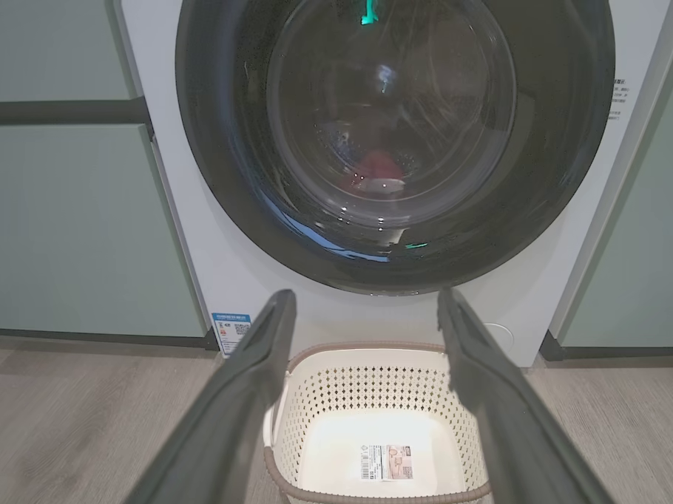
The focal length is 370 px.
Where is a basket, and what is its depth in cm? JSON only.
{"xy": [370, 407], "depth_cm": 63.2}
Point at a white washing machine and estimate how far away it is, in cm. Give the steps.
Pixel: (390, 131)
Edge pixels: (166, 183), (605, 183)
Size in the image = 605 − 166 = 439 px
Actual size ≈ 59.9 cm
Depth = focal length × actual size / size in the image = 370 × 59.9 / 439 = 50.5 cm
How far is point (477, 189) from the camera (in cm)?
48.4
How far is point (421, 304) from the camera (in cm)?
61.2
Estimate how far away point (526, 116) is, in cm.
42.0
